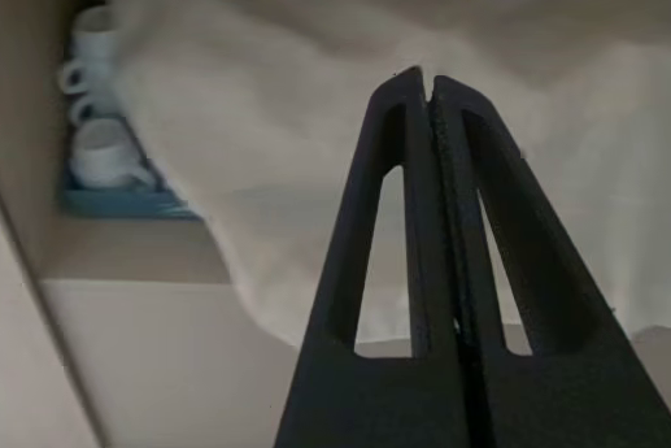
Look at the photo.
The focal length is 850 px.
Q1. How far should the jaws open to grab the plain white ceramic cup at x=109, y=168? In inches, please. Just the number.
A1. 2.8

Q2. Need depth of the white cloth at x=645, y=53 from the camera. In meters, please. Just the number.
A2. 0.764

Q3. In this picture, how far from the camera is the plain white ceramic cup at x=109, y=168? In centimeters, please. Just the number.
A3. 86.7

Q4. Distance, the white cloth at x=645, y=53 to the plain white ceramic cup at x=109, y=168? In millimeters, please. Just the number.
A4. 537

